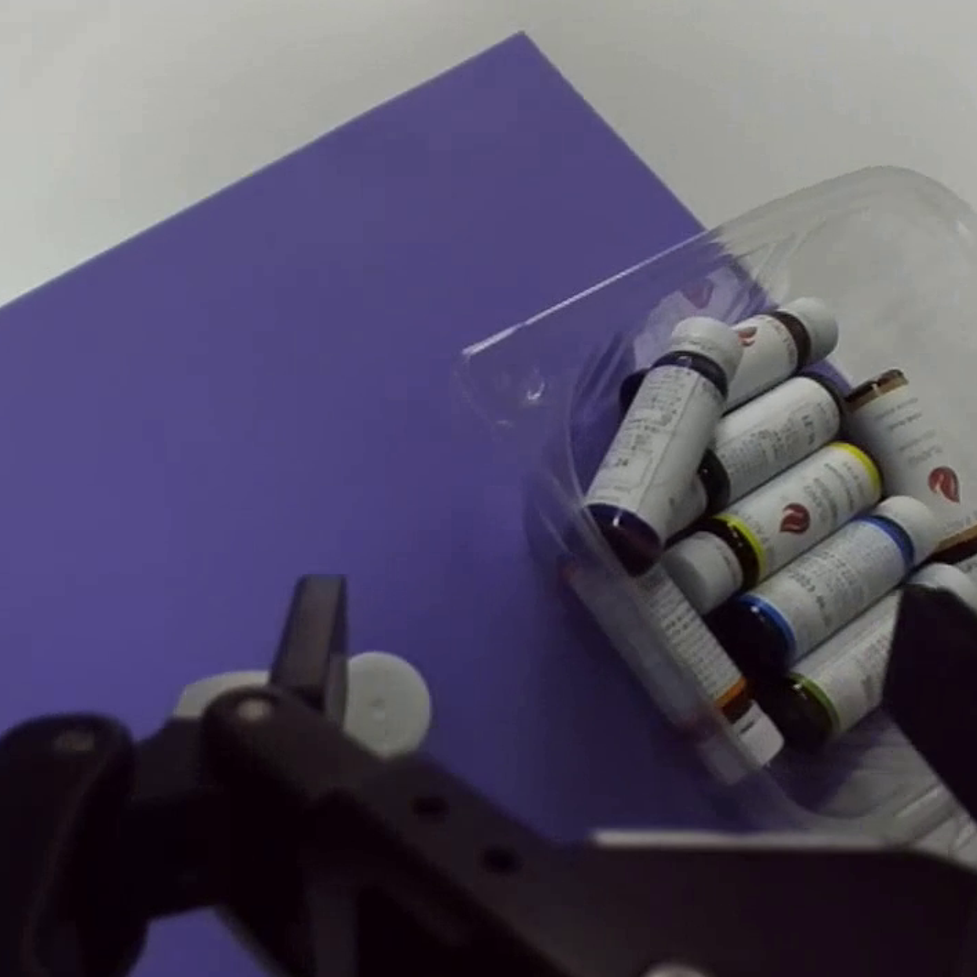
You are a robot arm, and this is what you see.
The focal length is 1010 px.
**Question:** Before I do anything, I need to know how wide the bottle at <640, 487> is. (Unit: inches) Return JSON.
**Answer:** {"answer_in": 1}

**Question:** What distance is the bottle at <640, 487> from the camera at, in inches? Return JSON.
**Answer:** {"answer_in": 11}

